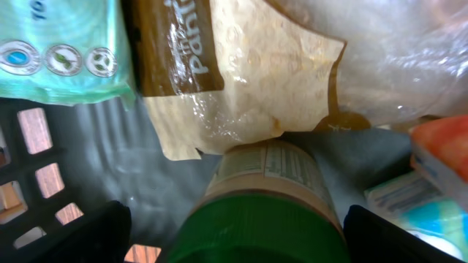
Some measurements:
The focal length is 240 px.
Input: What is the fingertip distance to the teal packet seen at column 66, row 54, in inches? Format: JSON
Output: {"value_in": 3.8}
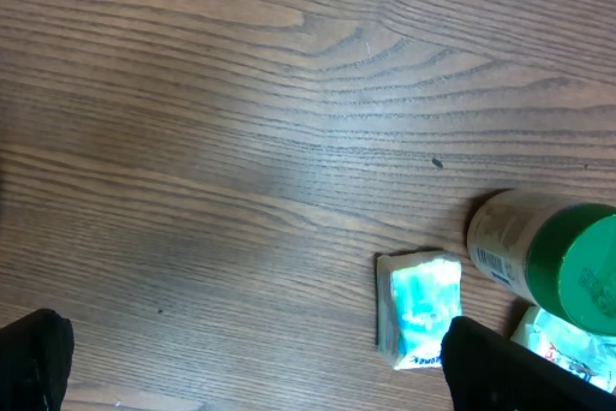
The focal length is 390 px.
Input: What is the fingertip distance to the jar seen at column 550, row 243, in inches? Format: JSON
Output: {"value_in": 7.4}
